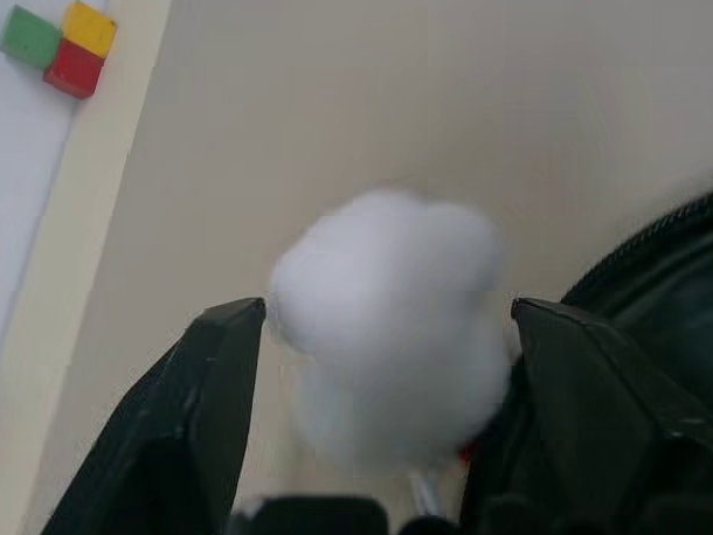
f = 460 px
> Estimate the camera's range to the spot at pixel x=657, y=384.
6.6 cm
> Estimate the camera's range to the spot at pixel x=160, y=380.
6.7 cm
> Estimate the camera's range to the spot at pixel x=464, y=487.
10.8 cm
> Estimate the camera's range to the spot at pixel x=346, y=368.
10.2 cm
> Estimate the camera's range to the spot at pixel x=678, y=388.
6.6 cm
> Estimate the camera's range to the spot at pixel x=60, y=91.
52.2 cm
